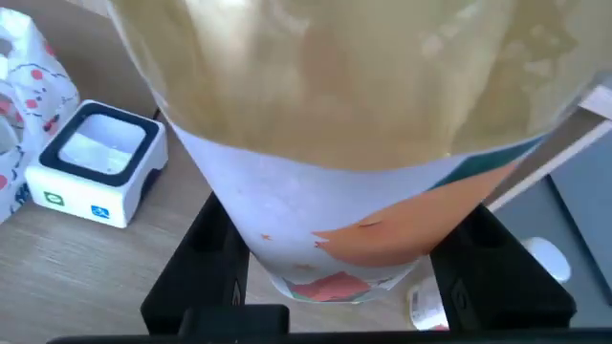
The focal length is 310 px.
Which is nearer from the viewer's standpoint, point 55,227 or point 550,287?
point 550,287

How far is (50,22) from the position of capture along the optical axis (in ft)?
1.627

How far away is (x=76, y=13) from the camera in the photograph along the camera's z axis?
53.2cm

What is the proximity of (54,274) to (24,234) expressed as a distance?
53mm

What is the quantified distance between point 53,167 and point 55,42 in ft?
0.945

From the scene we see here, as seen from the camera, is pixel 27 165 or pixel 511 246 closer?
pixel 511 246

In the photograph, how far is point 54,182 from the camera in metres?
0.299

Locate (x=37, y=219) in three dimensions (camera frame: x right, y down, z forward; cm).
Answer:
(-27.3, 4.9, 31.8)

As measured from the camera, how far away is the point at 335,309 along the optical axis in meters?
0.361

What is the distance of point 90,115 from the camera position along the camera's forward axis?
34.0 cm

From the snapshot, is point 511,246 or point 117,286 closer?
point 511,246

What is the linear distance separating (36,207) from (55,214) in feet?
0.063

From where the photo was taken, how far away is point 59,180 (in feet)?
0.981

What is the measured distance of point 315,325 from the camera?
13.46 inches

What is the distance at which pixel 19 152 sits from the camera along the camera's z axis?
0.965 feet

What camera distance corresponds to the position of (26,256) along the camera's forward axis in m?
0.296

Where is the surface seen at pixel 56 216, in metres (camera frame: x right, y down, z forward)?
(-0.260, 0.048, 0.326)

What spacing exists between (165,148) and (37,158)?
122 mm

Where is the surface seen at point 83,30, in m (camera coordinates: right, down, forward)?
(-0.362, -0.234, 0.510)

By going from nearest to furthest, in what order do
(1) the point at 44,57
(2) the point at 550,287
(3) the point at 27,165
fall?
(2) the point at 550,287 → (3) the point at 27,165 → (1) the point at 44,57

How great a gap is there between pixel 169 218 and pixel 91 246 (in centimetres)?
8.0

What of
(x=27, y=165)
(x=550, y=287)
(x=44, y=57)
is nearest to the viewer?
(x=550, y=287)

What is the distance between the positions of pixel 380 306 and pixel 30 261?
0.375m
